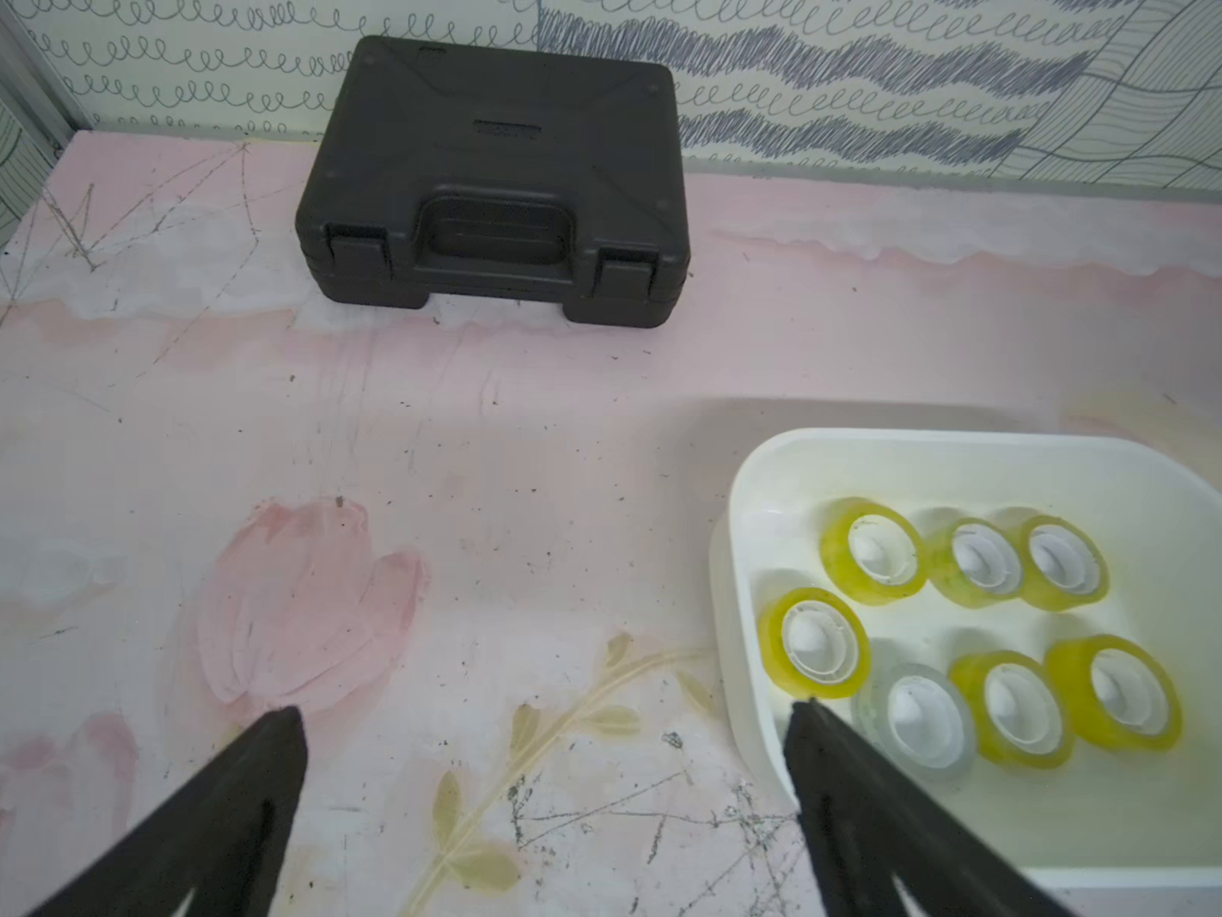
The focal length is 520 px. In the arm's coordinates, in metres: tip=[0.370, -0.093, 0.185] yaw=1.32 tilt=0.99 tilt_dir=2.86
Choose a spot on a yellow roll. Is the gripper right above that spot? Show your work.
Yellow roll: pixel (1132, 717)
Going straight down, the gripper lands at: (531, 753)
Gap right in the picture ≈ 0.295 m
Gap up in the picture ≈ 0.014 m
Picture right, in the arm's axes = (cos(yaw), sin(yaw)) = (cos(1.32), sin(1.32)) = (0.248, 0.969)
Picture up, in the arm's axes = (-sin(yaw), cos(yaw)) = (-0.969, 0.248)
Move = gap right * picture right + gap up * picture up = 0.295 * (0.248, 0.969) + 0.014 * (-0.969, 0.248) = (0.060, 0.289) m
New position = tip + move = (0.370, -0.093) + (0.060, 0.289) = (0.430, 0.196) m
Distance to move = sqrt(0.060^2 + 0.289^2) = 0.295 m
Lined up (within 0.02 m)? 0.295 >= 0.02, so no
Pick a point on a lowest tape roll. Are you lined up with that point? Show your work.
Lowest tape roll: pixel (913, 717)
Going straight down, the gripper lands at: (531, 753)
Gap right in the picture ≈ 0.183 m
Gap up in the picture ≈ 0.013 m
Picture right, in the arm's axes = (cos(yaw), sin(yaw)) = (cos(1.32), sin(1.32)) = (0.248, 0.969)
Picture up, in the arm's axes = (-sin(yaw), cos(yaw)) = (-0.969, 0.248)
Move = gap right * picture right + gap up * picture up = 0.183 * (0.248, 0.969) + 0.013 * (-0.969, 0.248) = (0.033, 0.181) m
New position = tip + move = (0.370, -0.093) + (0.033, 0.181) = (0.403, 0.088) m
Distance to move = sqrt(0.033^2 + 0.181^2) = 0.184 m
Lined up (within 0.02 m)? 0.184 >= 0.02, so no
